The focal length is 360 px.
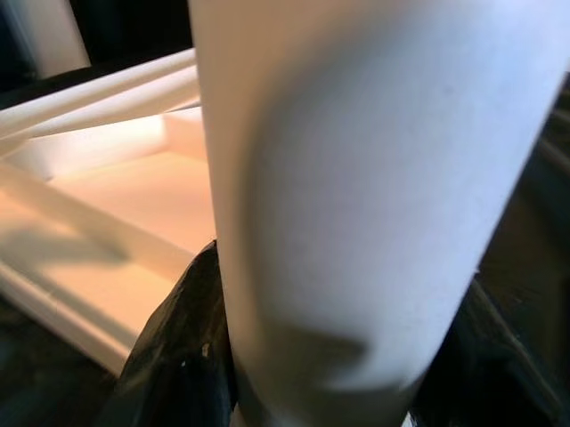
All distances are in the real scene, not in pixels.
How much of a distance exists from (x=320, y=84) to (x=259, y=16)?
0.010 metres

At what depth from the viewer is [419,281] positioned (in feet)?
0.166

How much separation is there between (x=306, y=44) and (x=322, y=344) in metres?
0.041

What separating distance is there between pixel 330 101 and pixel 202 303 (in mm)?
42

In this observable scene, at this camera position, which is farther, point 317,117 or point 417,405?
point 417,405

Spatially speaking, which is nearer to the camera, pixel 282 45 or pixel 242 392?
pixel 282 45

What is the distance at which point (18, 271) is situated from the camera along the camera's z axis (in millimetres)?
161

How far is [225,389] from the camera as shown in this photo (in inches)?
2.47

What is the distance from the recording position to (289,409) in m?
0.060

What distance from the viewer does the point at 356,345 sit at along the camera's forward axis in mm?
53

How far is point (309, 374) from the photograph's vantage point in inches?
2.19

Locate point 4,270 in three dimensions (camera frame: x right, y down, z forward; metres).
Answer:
(-0.125, 0.027, 0.159)

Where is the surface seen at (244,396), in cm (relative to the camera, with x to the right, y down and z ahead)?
(-0.7, 3.4, 6.6)

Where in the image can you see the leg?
(356, 177)

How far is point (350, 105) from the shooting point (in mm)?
44

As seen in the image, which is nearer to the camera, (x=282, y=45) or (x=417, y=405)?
(x=282, y=45)

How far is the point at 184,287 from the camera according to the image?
68 millimetres

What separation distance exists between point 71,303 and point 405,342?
0.463ft
